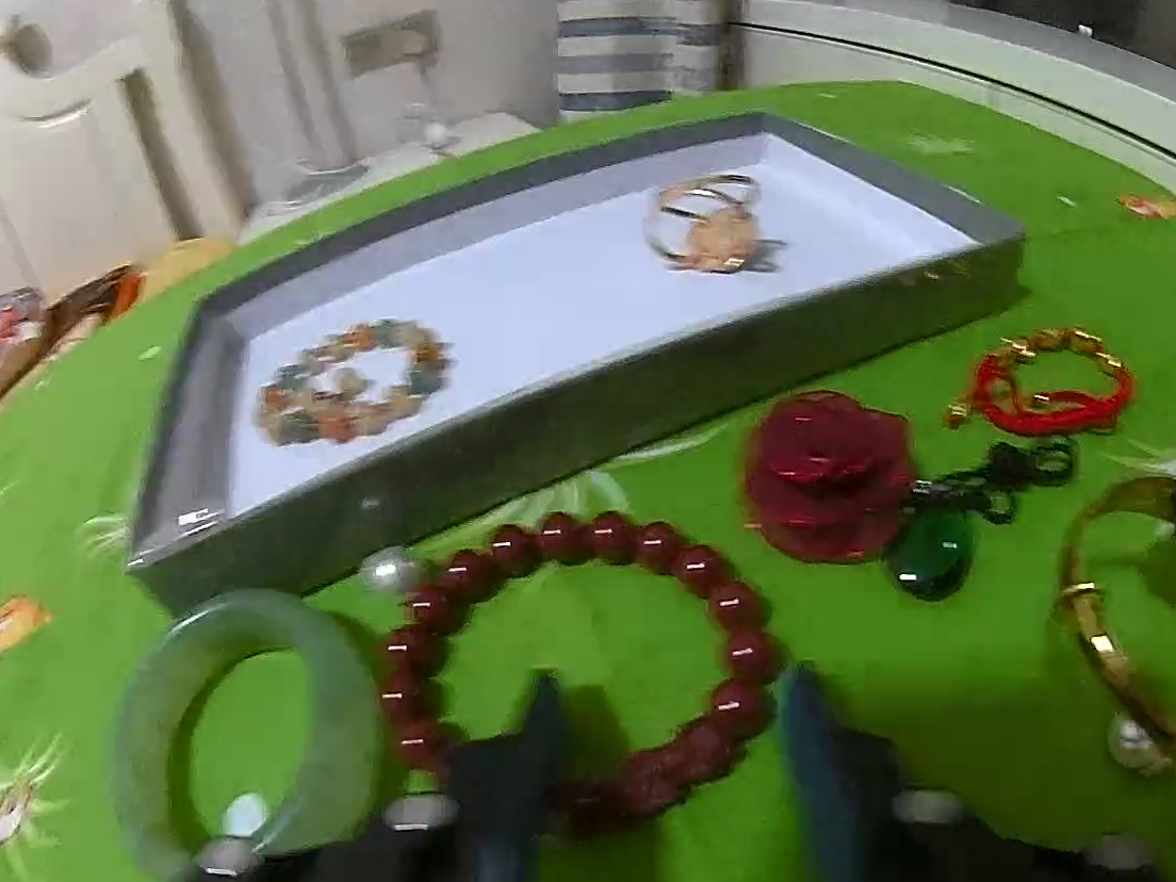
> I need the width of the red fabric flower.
Roughly 4.0 cm.
